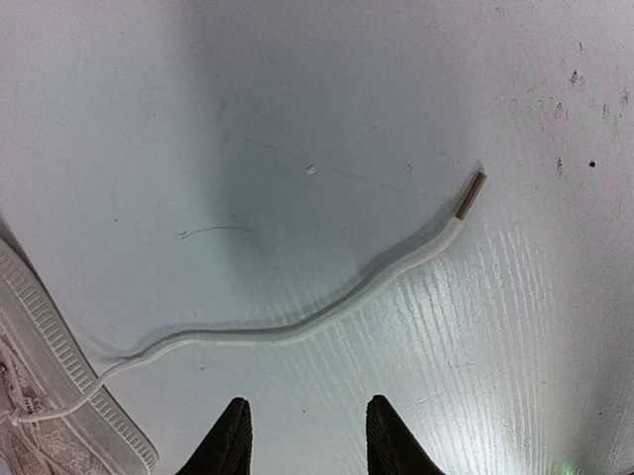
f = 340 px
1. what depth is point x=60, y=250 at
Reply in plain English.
Around 0.168m.
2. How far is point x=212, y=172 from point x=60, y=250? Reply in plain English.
Around 0.122m, point to point.
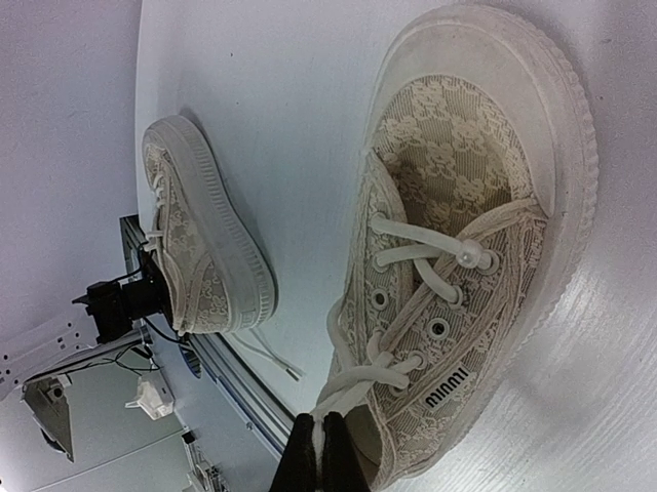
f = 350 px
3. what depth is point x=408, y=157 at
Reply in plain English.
Around 0.137m.
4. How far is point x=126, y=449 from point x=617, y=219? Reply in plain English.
Around 2.005m, point to point.
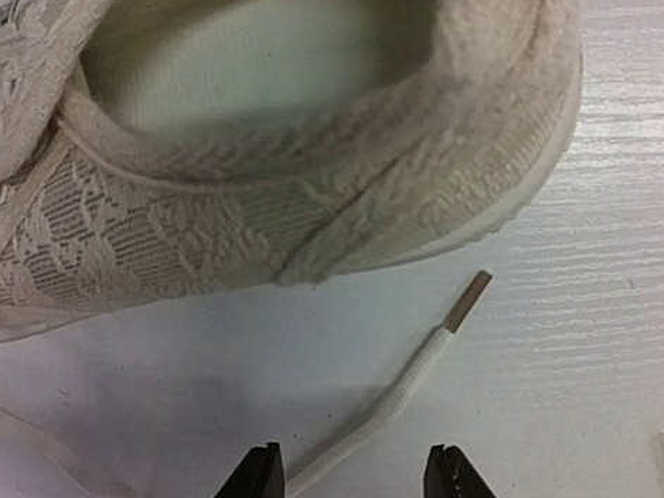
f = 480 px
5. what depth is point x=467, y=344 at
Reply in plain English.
Around 0.127m.
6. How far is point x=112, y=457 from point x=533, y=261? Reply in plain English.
Around 0.160m, point to point.
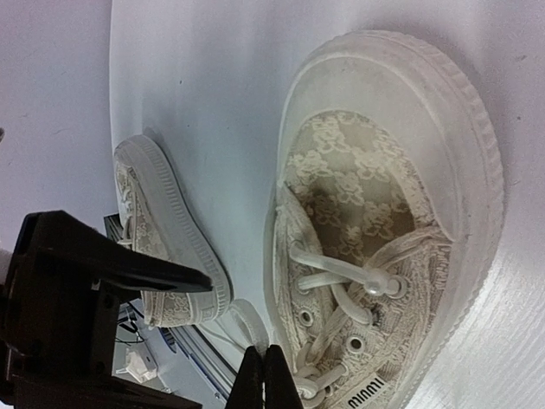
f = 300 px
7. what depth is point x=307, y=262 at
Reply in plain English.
Around 0.119m.
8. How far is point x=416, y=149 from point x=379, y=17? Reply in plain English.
Around 0.085m, point to point.
